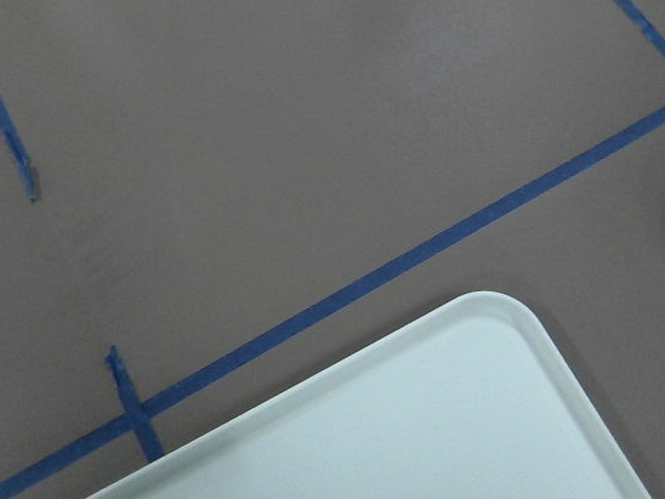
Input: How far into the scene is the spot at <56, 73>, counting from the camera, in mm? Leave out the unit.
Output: 376
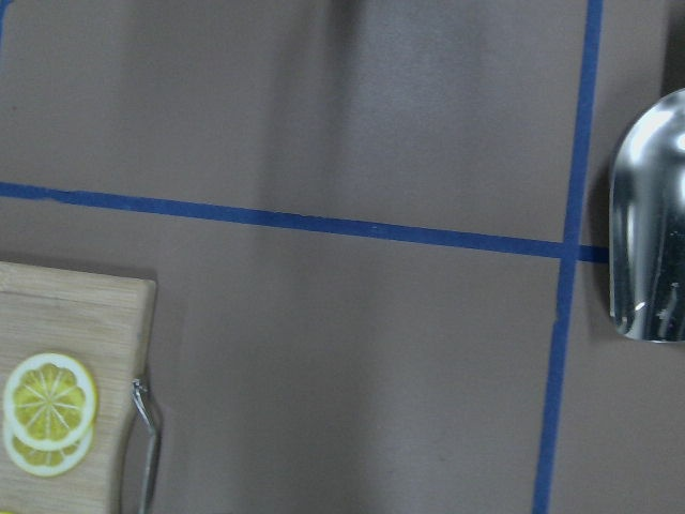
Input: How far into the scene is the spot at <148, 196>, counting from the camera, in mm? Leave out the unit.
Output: 331
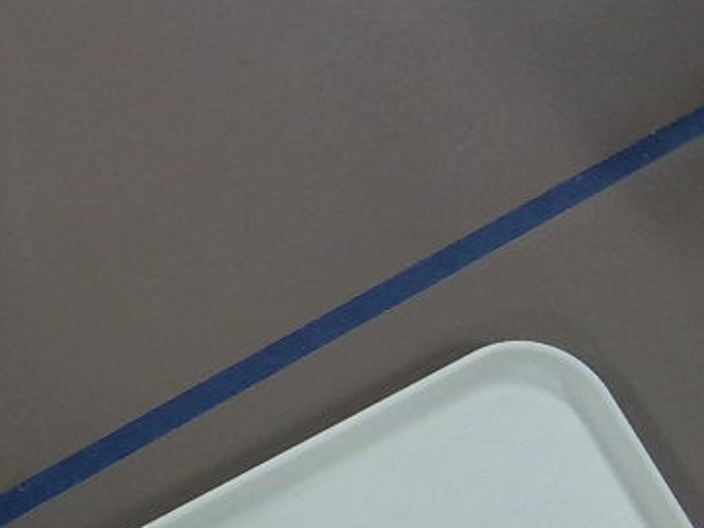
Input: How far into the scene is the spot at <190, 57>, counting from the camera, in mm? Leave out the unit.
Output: 353
